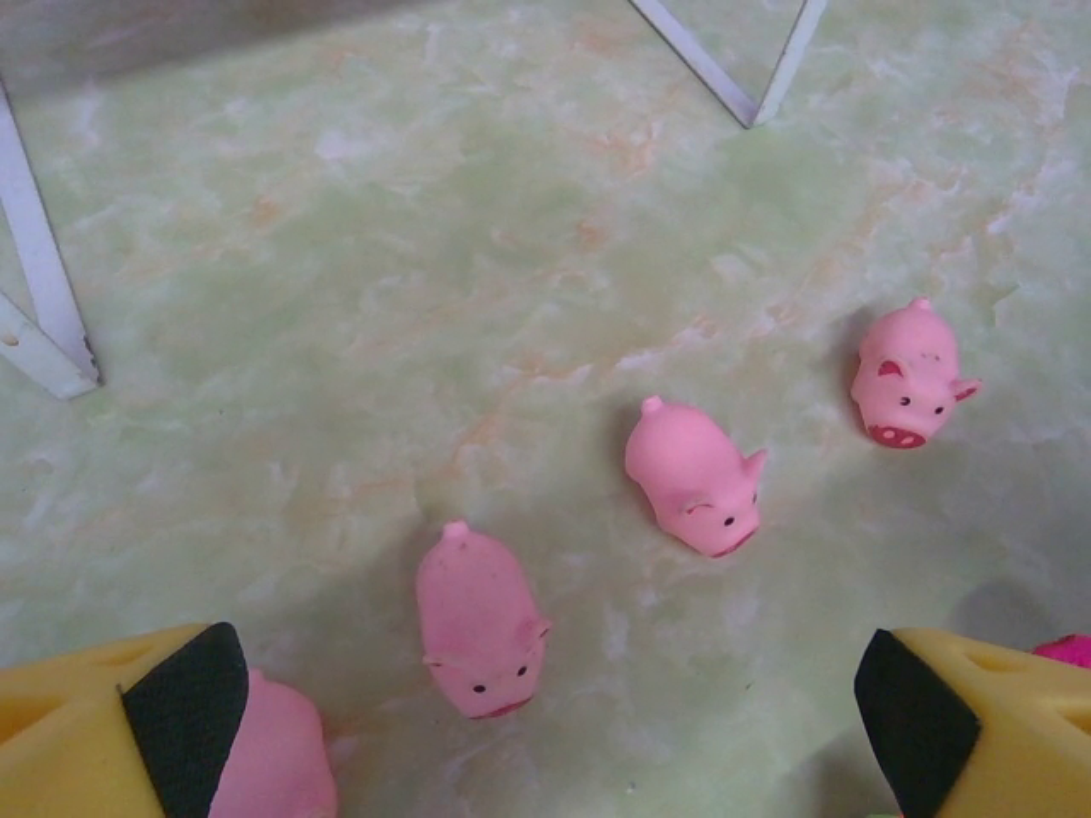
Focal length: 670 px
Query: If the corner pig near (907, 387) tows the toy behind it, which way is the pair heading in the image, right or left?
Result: right
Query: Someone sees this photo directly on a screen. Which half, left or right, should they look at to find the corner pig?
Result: right
